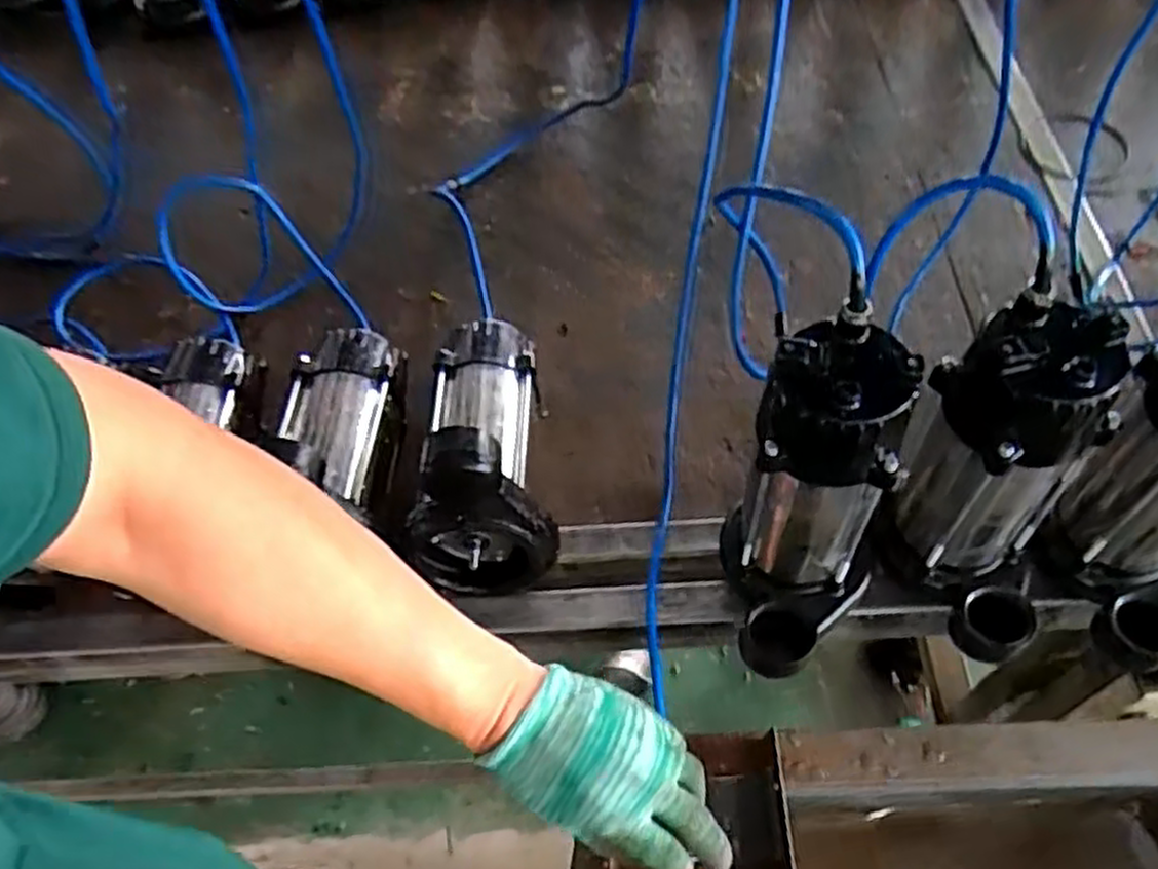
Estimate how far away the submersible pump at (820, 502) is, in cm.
57.7
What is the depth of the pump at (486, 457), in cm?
67.8
